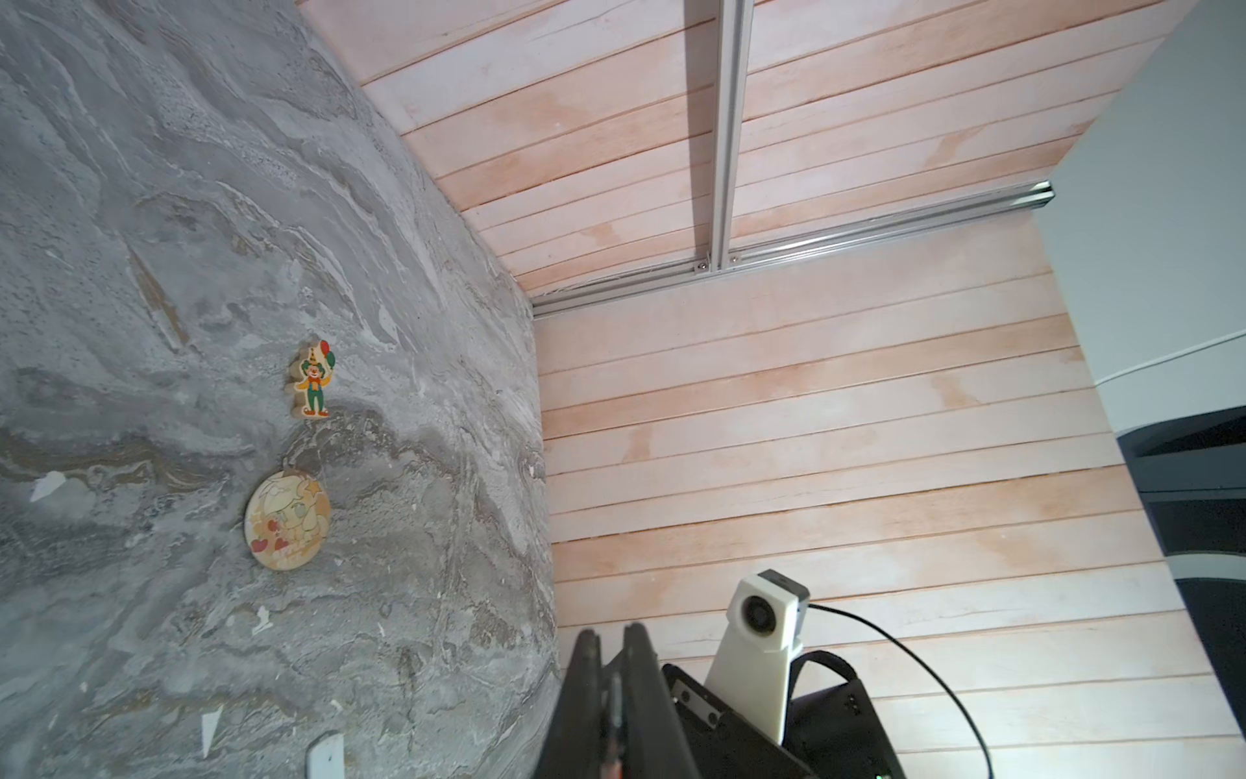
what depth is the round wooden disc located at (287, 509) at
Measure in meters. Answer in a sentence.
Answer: In this image, the depth of the round wooden disc located at (287, 509) is roughly 0.272 meters.
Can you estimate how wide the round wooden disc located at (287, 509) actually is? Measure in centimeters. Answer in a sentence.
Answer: A gripper closing on the round wooden disc located at (287, 509) needs an opening of about 5.0 centimeters.
